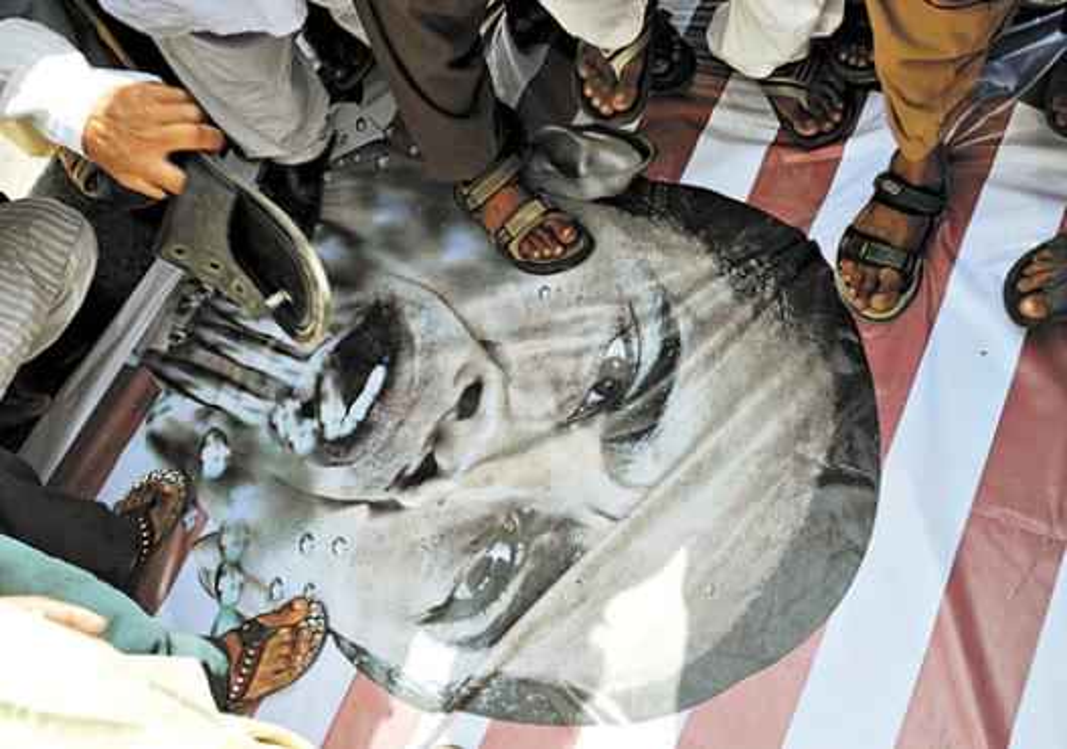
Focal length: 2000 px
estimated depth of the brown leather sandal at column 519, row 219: 3.12 meters.
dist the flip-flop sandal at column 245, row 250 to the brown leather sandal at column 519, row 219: 0.46 meters.
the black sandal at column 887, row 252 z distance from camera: 2.92 meters.
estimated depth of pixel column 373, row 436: 3.10 meters.
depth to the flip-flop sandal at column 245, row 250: 2.88 meters.
